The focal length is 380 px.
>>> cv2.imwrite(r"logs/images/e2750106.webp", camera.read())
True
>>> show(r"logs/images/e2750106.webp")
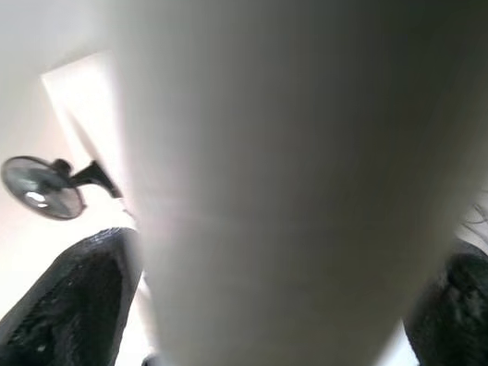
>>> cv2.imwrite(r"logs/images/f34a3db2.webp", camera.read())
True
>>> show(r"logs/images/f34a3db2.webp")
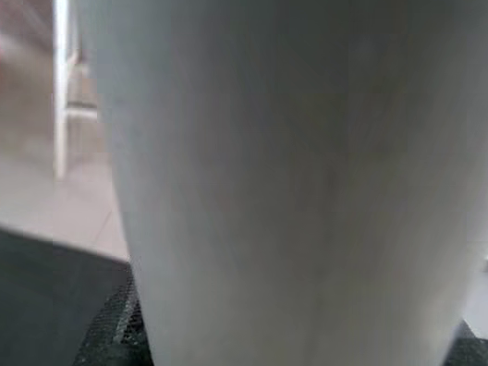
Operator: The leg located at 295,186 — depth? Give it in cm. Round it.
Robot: Maybe 4 cm.
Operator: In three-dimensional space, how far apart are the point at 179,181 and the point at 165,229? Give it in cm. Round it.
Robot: Looks like 1 cm.
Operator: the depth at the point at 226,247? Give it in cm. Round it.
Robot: 5 cm.
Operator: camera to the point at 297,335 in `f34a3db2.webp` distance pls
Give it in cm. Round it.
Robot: Its depth is about 5 cm.
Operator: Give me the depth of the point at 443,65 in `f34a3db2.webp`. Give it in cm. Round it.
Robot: The camera is 4 cm from the point at 443,65 in `f34a3db2.webp`.
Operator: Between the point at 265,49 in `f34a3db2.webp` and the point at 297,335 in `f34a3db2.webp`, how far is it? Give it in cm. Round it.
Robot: About 4 cm, straight-line.
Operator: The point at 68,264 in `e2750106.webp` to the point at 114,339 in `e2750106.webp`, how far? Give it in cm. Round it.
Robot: About 2 cm, straight-line.
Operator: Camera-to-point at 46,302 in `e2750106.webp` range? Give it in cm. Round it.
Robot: About 6 cm.
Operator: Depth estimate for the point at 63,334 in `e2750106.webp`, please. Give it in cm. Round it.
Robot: Approximately 6 cm.
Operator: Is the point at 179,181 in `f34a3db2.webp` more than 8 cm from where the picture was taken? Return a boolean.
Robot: false
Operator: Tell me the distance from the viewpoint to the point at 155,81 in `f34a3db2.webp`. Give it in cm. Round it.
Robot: 4 cm.
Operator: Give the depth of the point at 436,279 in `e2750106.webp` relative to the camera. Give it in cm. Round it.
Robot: Its depth is about 8 cm.
